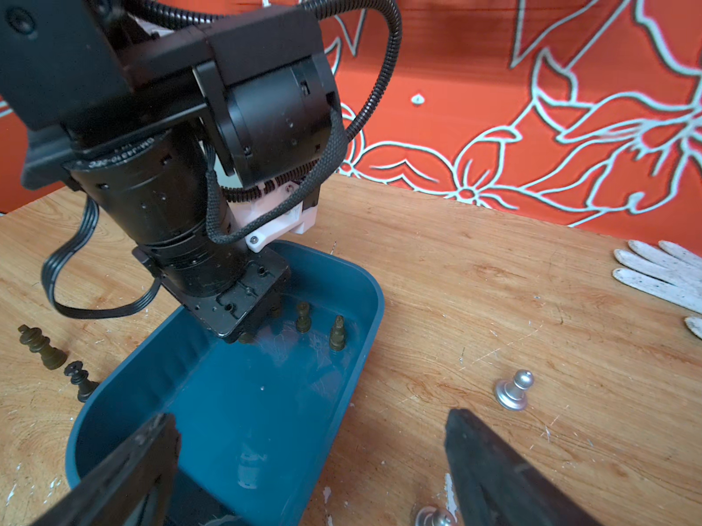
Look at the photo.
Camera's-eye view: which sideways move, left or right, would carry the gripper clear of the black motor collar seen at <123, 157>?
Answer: right
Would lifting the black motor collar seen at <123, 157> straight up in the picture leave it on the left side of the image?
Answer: yes
